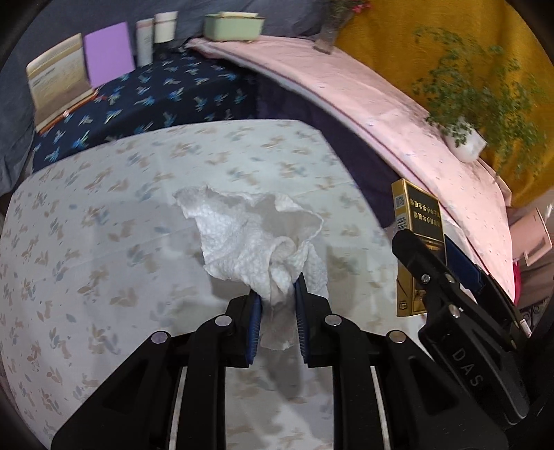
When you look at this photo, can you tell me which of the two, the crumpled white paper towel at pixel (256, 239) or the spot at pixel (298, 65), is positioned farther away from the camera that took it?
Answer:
spot at pixel (298, 65)
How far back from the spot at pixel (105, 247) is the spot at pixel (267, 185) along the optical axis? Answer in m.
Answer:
0.095
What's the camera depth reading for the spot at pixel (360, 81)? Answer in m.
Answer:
0.606
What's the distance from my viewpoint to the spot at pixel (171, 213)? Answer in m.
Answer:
0.231
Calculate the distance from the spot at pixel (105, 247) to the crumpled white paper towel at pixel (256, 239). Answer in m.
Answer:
0.210
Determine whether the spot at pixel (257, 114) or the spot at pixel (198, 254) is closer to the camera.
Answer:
spot at pixel (198, 254)
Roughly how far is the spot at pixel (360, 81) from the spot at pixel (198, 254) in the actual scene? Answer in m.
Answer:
0.781
